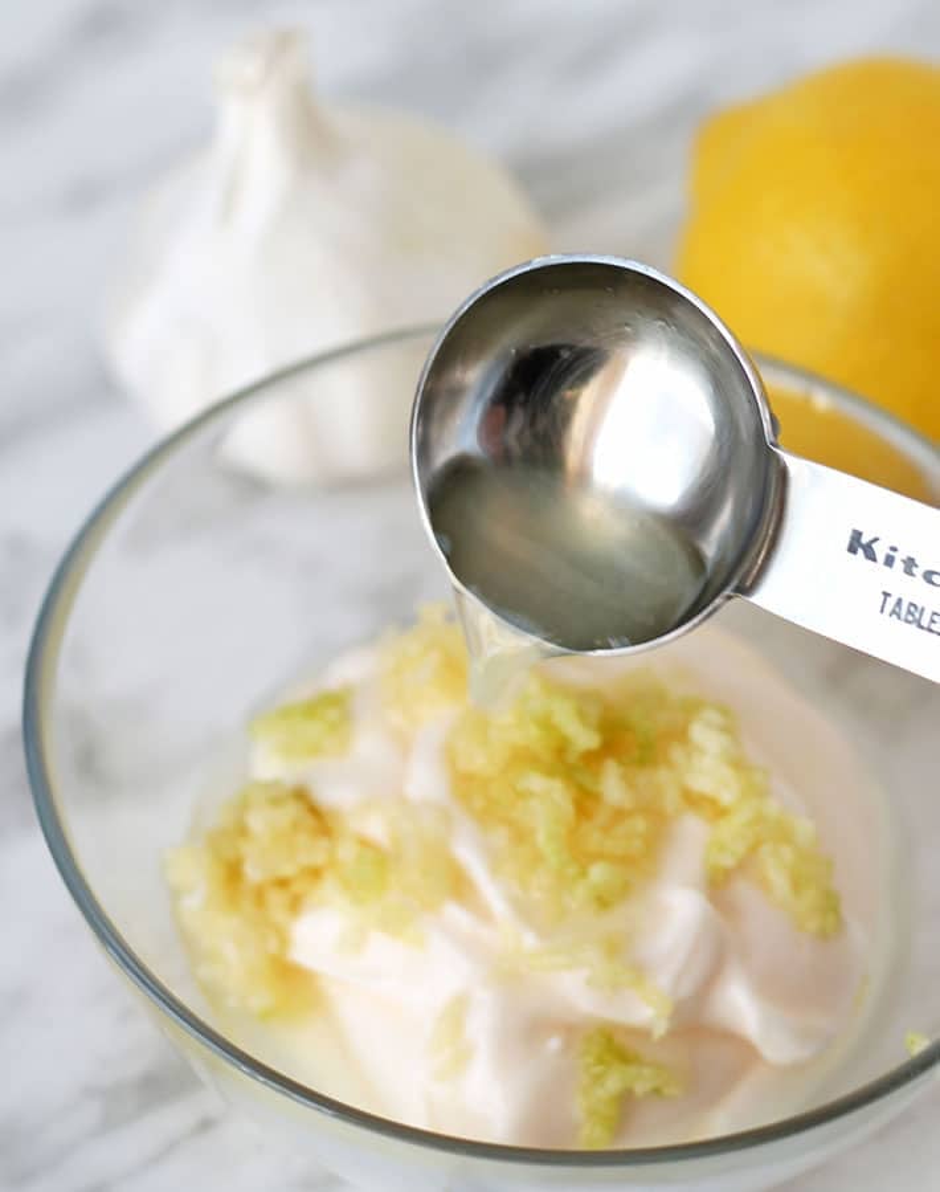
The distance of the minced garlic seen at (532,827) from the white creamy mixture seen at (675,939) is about 2.2 centimetres.
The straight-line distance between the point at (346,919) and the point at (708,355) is 8.2 centimetres.
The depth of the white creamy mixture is 30.2 centimetres.
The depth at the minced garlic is 30.7 centimetres.
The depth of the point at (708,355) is 29.0 centimetres.
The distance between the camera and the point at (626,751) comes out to 31.7 centimetres.
